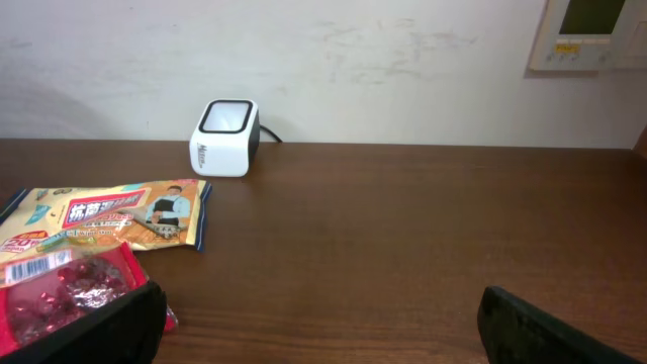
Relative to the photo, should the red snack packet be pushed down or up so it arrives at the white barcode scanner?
Up
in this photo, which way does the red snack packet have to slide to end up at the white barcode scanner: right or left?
Right
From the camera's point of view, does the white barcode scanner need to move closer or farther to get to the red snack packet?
Closer
